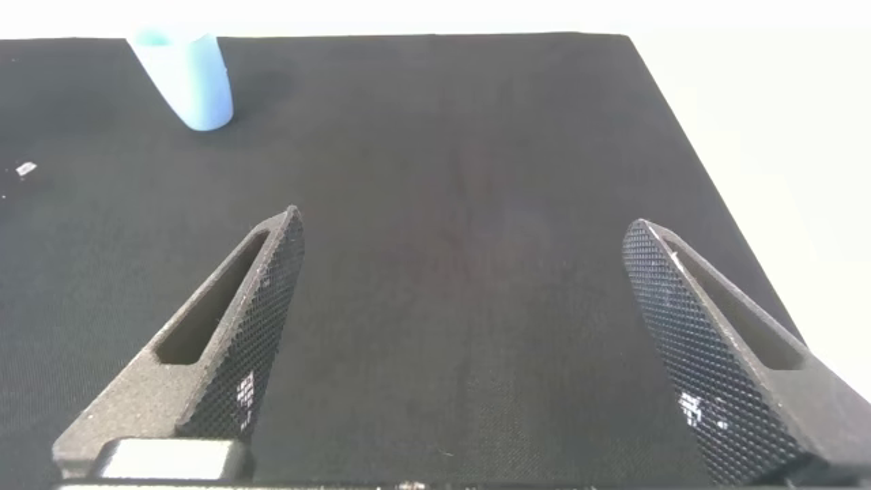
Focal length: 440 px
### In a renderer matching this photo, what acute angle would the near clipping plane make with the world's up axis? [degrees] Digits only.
49

